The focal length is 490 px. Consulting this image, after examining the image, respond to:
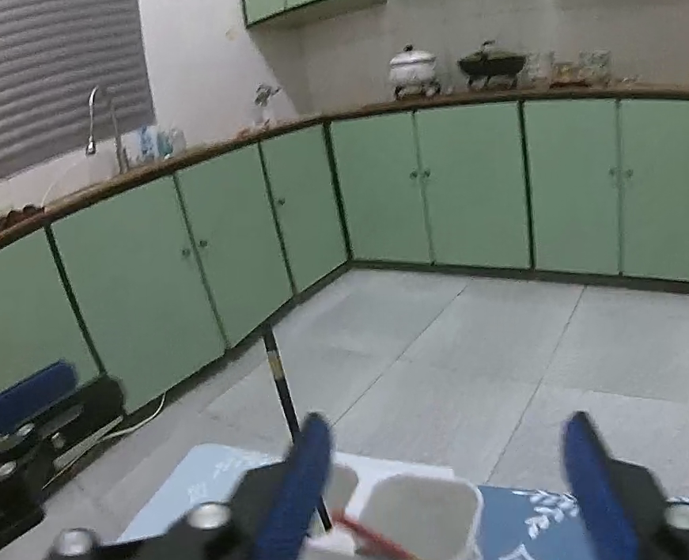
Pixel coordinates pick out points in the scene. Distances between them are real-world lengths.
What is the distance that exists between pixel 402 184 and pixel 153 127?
1.198 metres

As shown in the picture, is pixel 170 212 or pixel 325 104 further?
pixel 325 104

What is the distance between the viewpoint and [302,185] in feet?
7.005

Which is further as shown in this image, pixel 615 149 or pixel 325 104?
pixel 325 104

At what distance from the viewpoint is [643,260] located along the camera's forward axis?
5.166 feet

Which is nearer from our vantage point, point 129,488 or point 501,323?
point 129,488

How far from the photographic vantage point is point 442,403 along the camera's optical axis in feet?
4.348

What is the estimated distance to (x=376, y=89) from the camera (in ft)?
8.428

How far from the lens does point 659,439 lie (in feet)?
3.116

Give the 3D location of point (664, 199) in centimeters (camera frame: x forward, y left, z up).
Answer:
(143.6, -111.5, 30.5)

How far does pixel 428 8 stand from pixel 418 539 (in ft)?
8.183

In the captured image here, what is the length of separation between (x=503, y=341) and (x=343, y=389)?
554mm

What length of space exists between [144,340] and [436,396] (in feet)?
3.221

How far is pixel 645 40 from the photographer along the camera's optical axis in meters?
1.637

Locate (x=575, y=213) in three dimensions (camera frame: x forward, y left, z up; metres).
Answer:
(1.680, -0.864, 0.264)

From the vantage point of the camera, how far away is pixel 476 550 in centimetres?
24.4

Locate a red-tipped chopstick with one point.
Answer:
(380, 542)

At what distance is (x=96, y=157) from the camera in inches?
73.46
